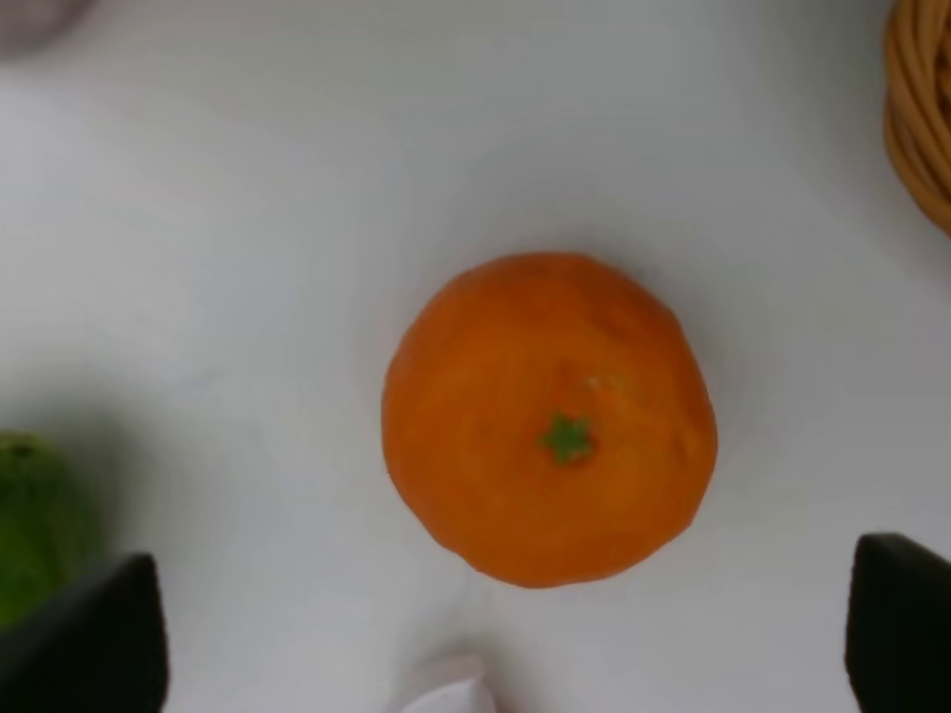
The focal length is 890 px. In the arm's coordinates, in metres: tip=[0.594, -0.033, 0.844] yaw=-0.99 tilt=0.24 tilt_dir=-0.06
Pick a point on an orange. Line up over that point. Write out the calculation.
Orange: at (550, 419)
Spot straight below the gripper: (448, 445)
Error right in the image ≈ 0.020 m
Error up in the image ≈ 0.006 m
Image right, in the arm's axes = (cos(yaw), sin(yaw)) = (cos(-0.99), sin(-0.99)) = (0.549, -0.836)
Image up, in the arm's axes = (-sin(yaw), cos(yaw)) = (0.836, 0.549)
Move = error right · image right + error up · image up = 0.020 · (0.549, -0.836) + 0.006 · (0.836, 0.549) = (0.016, -0.013) m
Goal = tip + move = (0.594, -0.033) + (0.016, -0.013) = (0.610, -0.046) m
Distance to move = √(0.016² + (-0.013)²) = 0.021 m
Lined up already (within 0.02 m)? 0.021 ≥ 0.02, so no
